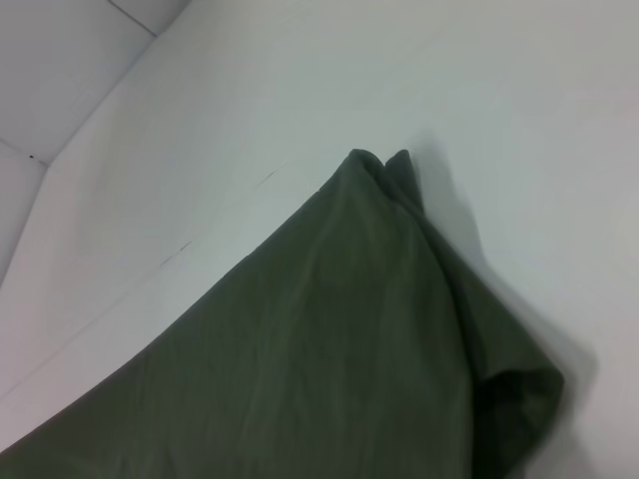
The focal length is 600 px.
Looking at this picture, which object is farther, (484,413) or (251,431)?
(251,431)

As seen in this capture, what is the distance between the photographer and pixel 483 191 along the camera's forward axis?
0.976 feet

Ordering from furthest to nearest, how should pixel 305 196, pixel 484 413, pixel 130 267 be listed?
pixel 130 267 > pixel 305 196 > pixel 484 413

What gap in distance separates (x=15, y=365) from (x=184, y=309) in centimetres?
40.7

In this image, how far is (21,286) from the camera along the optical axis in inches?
36.62

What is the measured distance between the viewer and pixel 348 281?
330 mm

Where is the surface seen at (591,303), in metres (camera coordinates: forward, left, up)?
(0.230, -0.100, -0.023)

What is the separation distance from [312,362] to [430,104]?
168 mm

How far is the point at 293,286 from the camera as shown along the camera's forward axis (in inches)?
14.52

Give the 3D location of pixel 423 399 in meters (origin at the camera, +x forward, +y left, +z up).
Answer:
(0.255, -0.041, -0.066)

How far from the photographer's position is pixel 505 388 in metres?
0.237

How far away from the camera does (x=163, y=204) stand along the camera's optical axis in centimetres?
63.5

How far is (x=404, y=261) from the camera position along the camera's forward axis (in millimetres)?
303

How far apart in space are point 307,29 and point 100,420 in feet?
1.262

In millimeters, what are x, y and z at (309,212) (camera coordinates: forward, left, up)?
(400, 11, 20)

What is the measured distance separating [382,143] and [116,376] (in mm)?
298

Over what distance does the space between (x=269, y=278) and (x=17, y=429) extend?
416mm

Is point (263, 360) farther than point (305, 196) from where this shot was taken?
No

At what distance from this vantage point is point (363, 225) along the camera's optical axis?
343 mm

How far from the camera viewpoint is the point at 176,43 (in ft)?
3.051

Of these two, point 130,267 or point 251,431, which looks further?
point 130,267

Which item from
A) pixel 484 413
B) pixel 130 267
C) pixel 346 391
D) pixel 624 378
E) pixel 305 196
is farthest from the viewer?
pixel 130 267

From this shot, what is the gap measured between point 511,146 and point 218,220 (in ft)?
0.925
